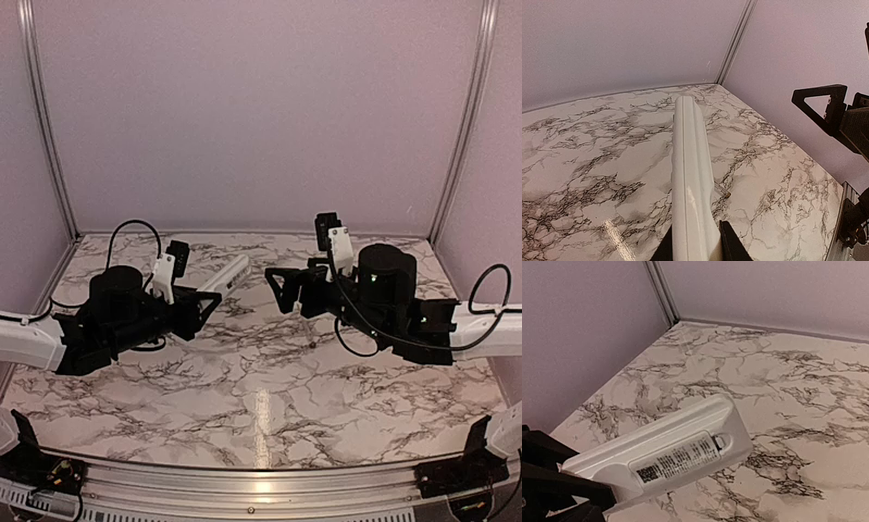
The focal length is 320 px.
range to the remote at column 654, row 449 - 8 in
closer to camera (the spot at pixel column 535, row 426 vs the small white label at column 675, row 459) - the small white label at column 675, row 459
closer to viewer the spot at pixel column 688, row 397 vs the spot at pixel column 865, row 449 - the spot at pixel column 865, row 449
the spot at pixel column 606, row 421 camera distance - 24 in
